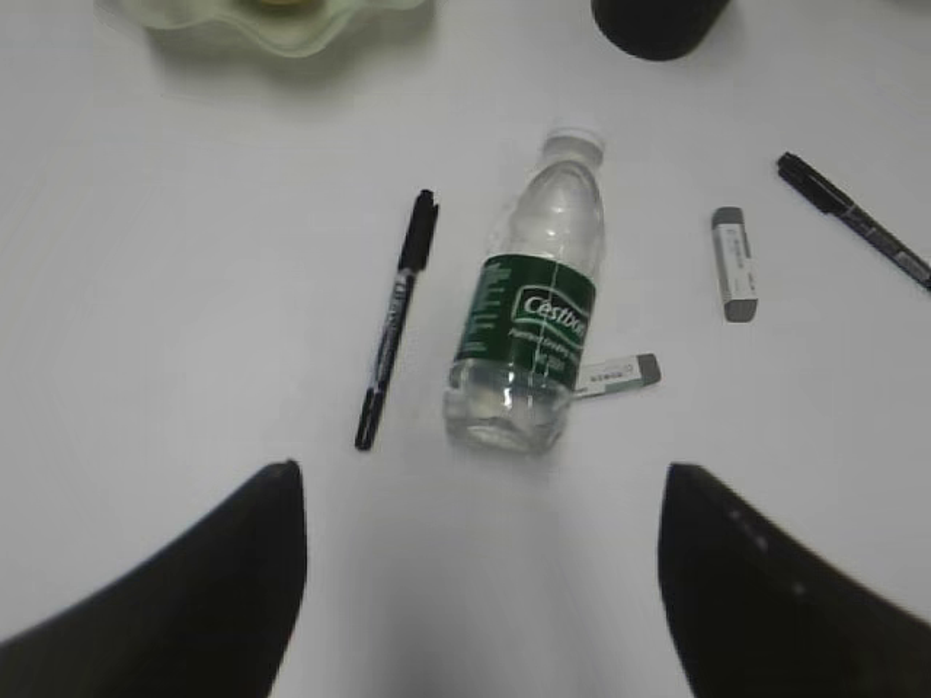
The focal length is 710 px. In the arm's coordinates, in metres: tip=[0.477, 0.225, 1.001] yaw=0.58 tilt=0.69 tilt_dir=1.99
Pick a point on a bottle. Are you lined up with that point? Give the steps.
Bottle: pixel (515, 367)
Going straight down, the gripper lands at: (408, 536)
Error right in the picture: about 0.041 m
Error up in the picture: about 0.070 m
Picture right, in the arm's axes = (cos(yaw), sin(yaw)) = (cos(0.58), sin(0.58)) = (0.836, 0.548)
Picture up, in the arm's axes = (-sin(yaw), cos(yaw)) = (-0.548, 0.836)
Move = error right * picture right + error up * picture up = 0.041 * (0.836, 0.548) + 0.070 * (-0.548, 0.836) = (-0.004, 0.081) m
New position = tip + move = (0.477, 0.225) + (-0.004, 0.081) = (0.473, 0.306) m
Length of the move = sqrt((-0.004)^2 + 0.081^2) = 0.081 m
Lined up (within 0.02 m)? 0.081 >= 0.02, so no
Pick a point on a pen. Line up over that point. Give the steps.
Pen: pixel (415, 250)
Going straight down, the gripper lands at: (408, 536)
Error right in the picture: about -0.003 m
Error up in the picture: about 0.142 m
Picture right, in the arm's axes = (cos(yaw), sin(yaw)) = (cos(0.58), sin(0.58)) = (0.836, 0.548)
Picture up, in the arm's axes = (-sin(yaw), cos(yaw)) = (-0.548, 0.836)
Move = error right * picture right + error up * picture up = -0.003 * (0.836, 0.548) + 0.142 * (-0.548, 0.836) = (-0.080, 0.117) m
New position = tip + move = (0.477, 0.225) + (-0.080, 0.117) = (0.397, 0.342) m
Length of the move = sqrt((-0.080)^2 + 0.117^2) = 0.142 m
Lined up before moving (within 0.02 m)? 0.142 >= 0.02, so no
